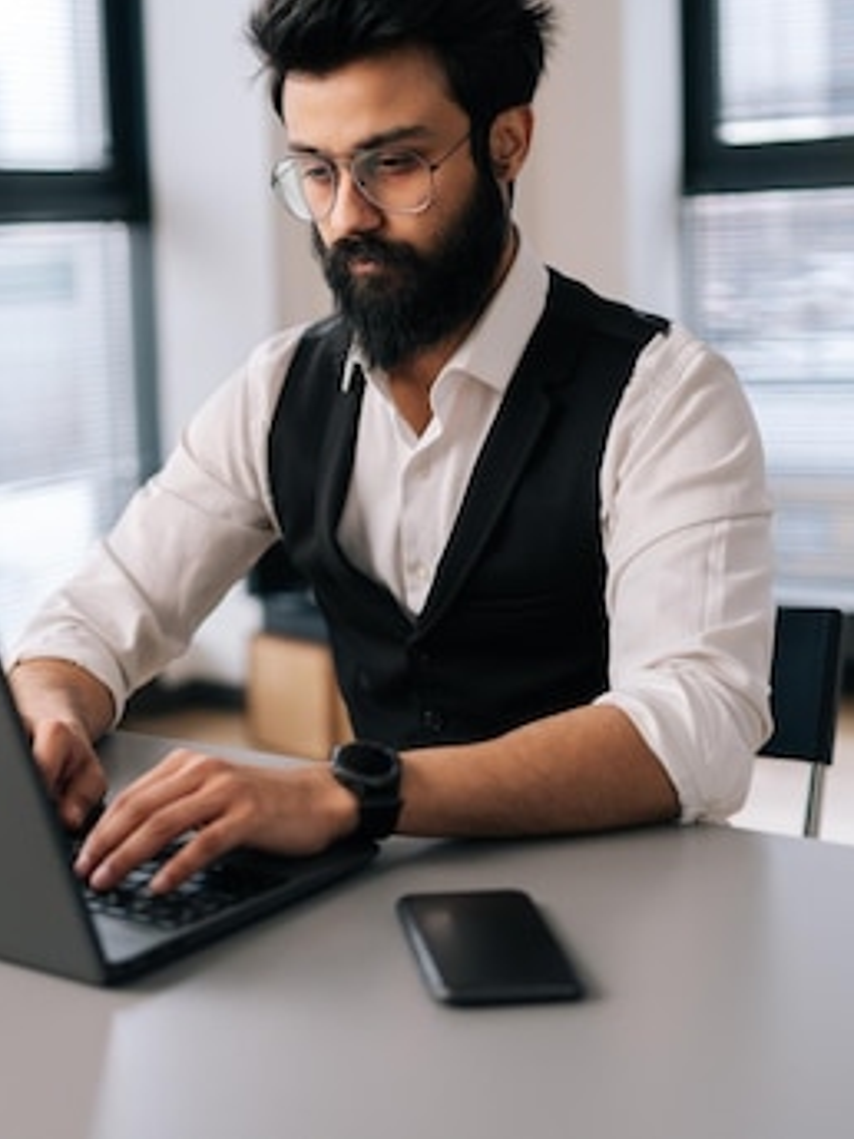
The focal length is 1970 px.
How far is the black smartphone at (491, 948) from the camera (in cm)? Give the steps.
Opposite edges: (397, 902), (586, 995)
Real size across the line of sight ≈ 12.6 cm
Size in pixels = √((586 - 397)² + (995 - 902)²) = 211 px
Depth = focal length · real size / size in pixels = 1970 · 12.6 / 211 = 117.6 cm
